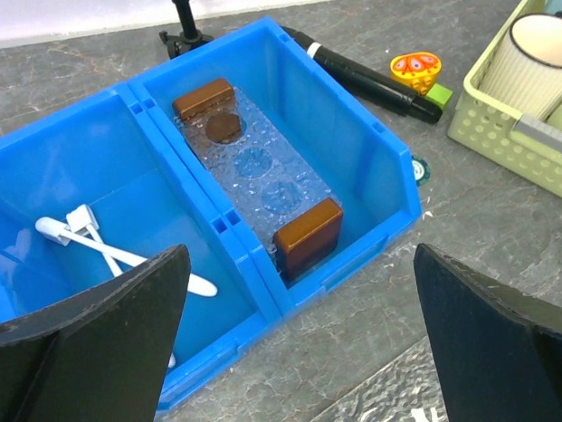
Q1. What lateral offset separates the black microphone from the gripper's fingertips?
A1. 2.8 inches to the right

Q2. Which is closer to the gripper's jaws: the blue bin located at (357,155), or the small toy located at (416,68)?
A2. the blue bin

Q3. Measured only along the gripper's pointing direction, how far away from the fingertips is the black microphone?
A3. 12.8 inches

